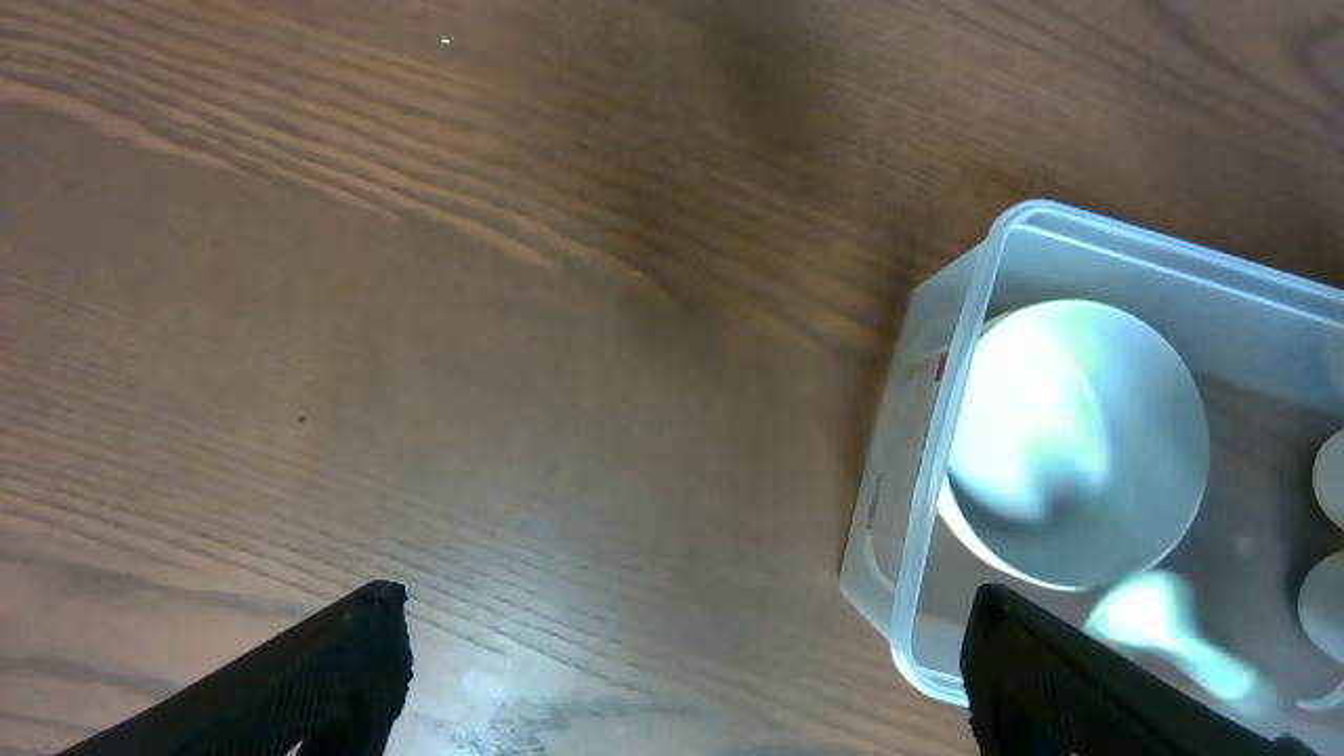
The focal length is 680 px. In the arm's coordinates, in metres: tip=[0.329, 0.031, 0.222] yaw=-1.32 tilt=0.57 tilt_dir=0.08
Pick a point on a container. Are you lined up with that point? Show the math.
Container: pixel (1248, 318)
Spot straight below the gripper: (622, 500)
Offset right in the image ≈ 0.260 m
Offset up in the image ≈ 0.081 m
Image right, in the arm's axes = (cos(yaw), sin(yaw)) = (cos(-1.32), sin(-1.32)) = (0.248, -0.969)
Image up, in the arm's axes = (-sin(yaw), cos(yaw)) = (0.969, 0.248)
Move = offset right × image right + offset up × image up = 0.260 × (0.248, -0.969) + 0.081 × (0.969, 0.248) = (0.143, -0.232) m
New position = tip + move = (0.329, 0.031) + (0.143, -0.232) = (0.472, -0.201) m
Length of the move = √(0.143² + (-0.232)²) = 0.273 m
Lined up (within 0.02 m)? 0.273 ≥ 0.02, so no
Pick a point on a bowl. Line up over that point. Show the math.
Bowl: pixel (1072, 496)
Spot straight below the gripper: (622, 500)
Offset right in the image ≈ 0.209 m
Offset up in the image ≈ 0.003 m
Image right, in the arm's axes = (cos(yaw), sin(yaw)) = (cos(-1.32), sin(-1.32)) = (0.248, -0.969)
Image up, in the arm's axes = (-sin(yaw), cos(yaw)) = (0.969, 0.248)
Move = offset right × image right + offset up × image up = 0.209 × (0.248, -0.969) + 0.003 × (0.969, 0.248) = (0.055, -0.202) m
New position = tip + move = (0.329, 0.031) + (0.055, -0.202) = (0.384, -0.171) m
Length of the move = √(0.055² + (-0.202)²) = 0.209 m
Lined up to begin with (within 0.02 m)? 0.209 ≥ 0.02, so no
